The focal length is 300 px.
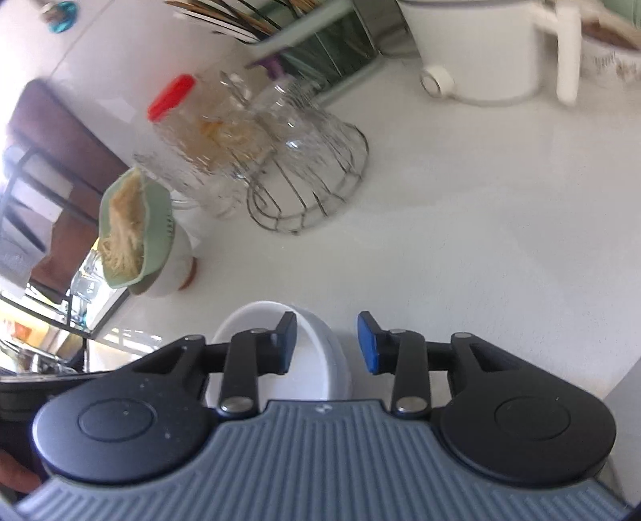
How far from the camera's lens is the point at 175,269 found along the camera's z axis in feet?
1.07

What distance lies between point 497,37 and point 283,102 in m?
0.22

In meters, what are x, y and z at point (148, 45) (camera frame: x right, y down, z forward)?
(-0.273, -0.313, 0.314)

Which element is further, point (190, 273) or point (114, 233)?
point (190, 273)

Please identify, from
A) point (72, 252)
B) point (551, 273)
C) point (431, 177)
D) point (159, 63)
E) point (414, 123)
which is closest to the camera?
point (551, 273)

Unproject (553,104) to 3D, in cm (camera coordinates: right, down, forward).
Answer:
(26.0, -16.5, 23.4)

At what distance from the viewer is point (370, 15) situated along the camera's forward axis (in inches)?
15.85

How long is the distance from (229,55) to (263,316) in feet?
1.31

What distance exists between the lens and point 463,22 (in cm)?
19.3

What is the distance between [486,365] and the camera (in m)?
0.07

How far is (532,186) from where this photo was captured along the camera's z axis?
0.22m

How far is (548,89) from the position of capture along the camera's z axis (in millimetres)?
243

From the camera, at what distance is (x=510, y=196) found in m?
0.23

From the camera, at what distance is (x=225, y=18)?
0.27m

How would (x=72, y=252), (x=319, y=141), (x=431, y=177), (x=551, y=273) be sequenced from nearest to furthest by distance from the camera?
(x=551, y=273)
(x=319, y=141)
(x=431, y=177)
(x=72, y=252)

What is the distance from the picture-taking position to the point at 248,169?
38.6 centimetres

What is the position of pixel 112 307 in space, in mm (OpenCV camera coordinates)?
(-402, 112, 447)

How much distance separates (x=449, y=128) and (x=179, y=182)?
32.6 cm

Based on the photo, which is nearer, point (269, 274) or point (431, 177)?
point (431, 177)

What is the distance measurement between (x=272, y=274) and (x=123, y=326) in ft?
1.11

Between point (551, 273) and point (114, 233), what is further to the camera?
point (114, 233)

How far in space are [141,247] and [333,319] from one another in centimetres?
21.9

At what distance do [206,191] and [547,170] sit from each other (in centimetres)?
38.5
